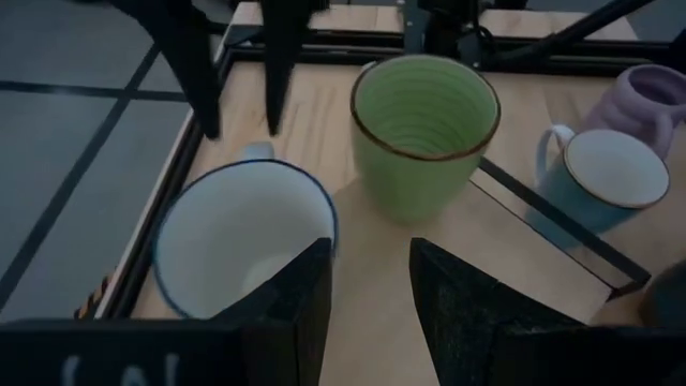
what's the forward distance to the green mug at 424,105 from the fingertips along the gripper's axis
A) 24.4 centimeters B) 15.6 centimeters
B
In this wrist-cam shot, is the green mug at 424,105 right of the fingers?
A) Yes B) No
A
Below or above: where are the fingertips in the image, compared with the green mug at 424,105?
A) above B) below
B
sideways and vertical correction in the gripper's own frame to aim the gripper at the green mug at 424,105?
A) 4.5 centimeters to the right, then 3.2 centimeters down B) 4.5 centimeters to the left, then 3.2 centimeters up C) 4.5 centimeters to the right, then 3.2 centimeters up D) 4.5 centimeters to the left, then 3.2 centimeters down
C
